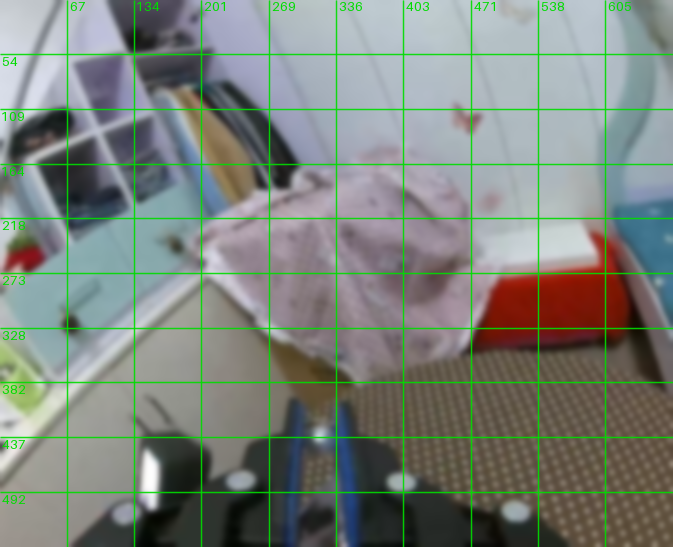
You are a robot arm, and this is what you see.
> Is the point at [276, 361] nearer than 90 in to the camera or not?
yes
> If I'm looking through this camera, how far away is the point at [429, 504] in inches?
approximately 2.5 in
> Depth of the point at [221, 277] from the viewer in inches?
approximately 42.8 in
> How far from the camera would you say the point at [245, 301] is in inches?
approximately 42.9 in
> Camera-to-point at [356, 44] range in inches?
approximately 50.3 in
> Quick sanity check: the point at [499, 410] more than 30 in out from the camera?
no
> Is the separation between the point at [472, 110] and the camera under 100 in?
yes
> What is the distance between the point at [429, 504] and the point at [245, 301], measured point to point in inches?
approximately 42.0 in
